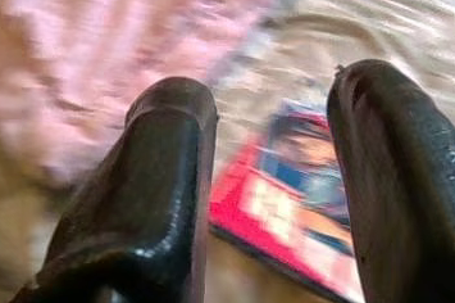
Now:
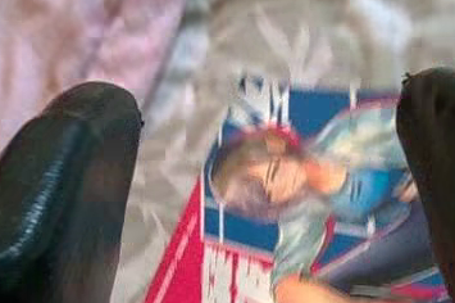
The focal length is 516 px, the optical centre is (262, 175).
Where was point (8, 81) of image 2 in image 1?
[120, 12]
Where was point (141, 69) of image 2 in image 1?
[224, 44]
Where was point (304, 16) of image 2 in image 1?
[351, 54]
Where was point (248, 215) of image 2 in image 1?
[284, 162]
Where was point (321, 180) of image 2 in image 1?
hidden
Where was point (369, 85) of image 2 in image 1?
hidden
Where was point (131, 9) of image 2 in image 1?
out of view
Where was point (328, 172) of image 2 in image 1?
hidden
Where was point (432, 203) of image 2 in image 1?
on the gripper
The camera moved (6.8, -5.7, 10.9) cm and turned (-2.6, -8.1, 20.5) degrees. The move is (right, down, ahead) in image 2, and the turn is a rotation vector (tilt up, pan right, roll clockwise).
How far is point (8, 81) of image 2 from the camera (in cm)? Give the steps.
In image 1: (120, 12)
Lens distortion: small
Without the rotation = (120, 12) rotated by (2.6, 8.1, -20.5) degrees = (143, 39)
Parallax in x = 143 - 8 = 135 px
Pixels from centre = 143 - 262 = -119 px
Depth = (focal length * move right - pixels from centre * move ahead) / parallax = (516 * 6.8 - (-119) * 10.9) / 135 = (3508.8 - (-1297.1)) / 135 = 4805.9 / 135 = 35.6 cm
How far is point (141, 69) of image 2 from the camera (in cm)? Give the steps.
In image 1: (224, 44)
Lens distortion: small
Without the rotation = (224, 44) rotated by (2.6, 8.1, -20.5) degrees = (248, 29)
Parallax in x = 248 - 141 = 107 px
Pixels from centre = 248 - 262 = -14 px
Depth = (focal length * move right - pixels from centre * move ahead) / parallax = (516 * 6.8 - (-14) * 10.9) / 107 = (3508.8 - (-152.6)) / 107 = 3661.4 / 107 = 34.2 cm
